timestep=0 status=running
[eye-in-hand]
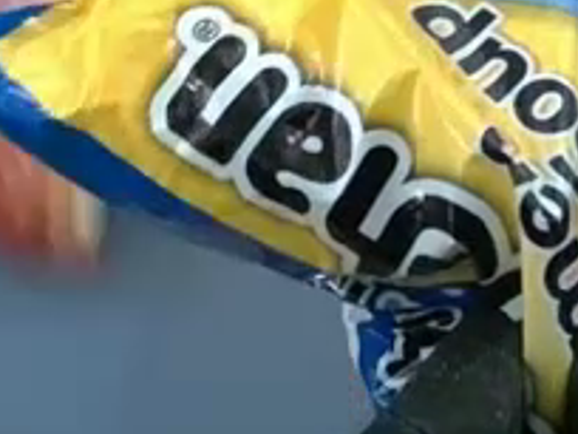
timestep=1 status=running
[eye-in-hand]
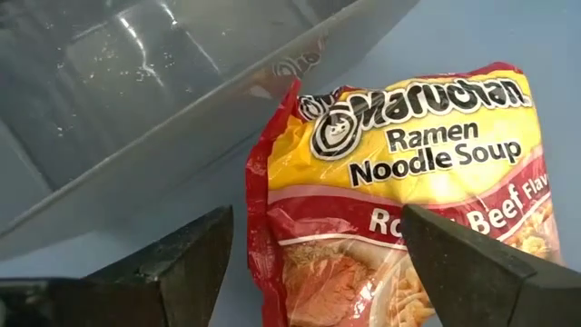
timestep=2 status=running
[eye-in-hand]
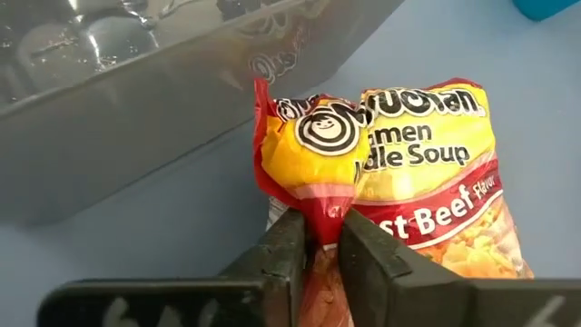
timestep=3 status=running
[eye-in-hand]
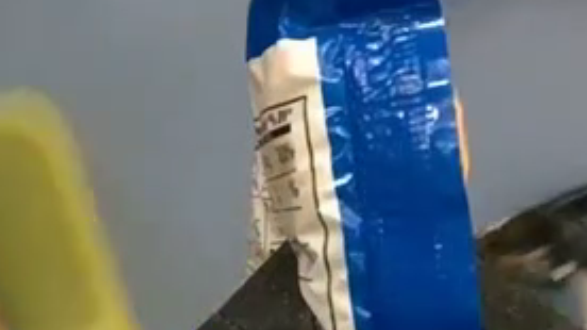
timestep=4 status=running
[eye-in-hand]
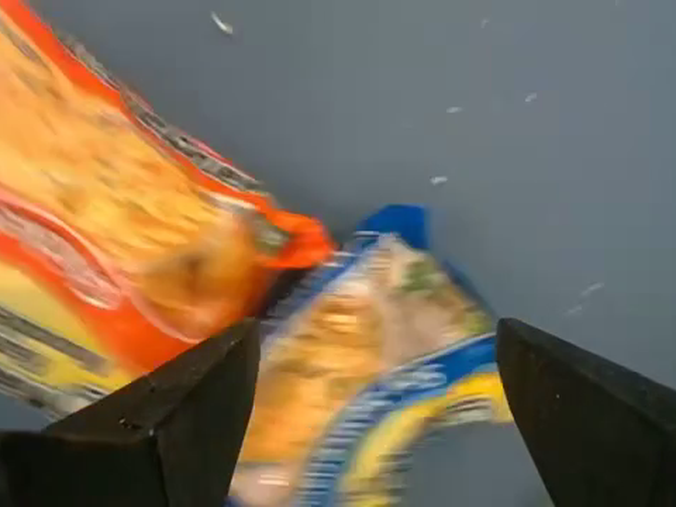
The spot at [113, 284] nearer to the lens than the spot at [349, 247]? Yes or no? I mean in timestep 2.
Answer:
yes
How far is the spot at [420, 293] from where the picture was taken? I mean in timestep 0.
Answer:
The camera is 99 mm from the spot at [420, 293].
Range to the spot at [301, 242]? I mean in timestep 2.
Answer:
82 mm.
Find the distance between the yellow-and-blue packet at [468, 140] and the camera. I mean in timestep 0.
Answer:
Approximately 92 mm.
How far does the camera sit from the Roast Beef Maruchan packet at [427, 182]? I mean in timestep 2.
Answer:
The camera is 97 mm from the Roast Beef Maruchan packet at [427, 182].
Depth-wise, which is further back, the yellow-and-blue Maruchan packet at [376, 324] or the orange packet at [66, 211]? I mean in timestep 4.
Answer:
I think the yellow-and-blue Maruchan packet.
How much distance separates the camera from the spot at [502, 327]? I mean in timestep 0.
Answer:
93 mm from the camera.
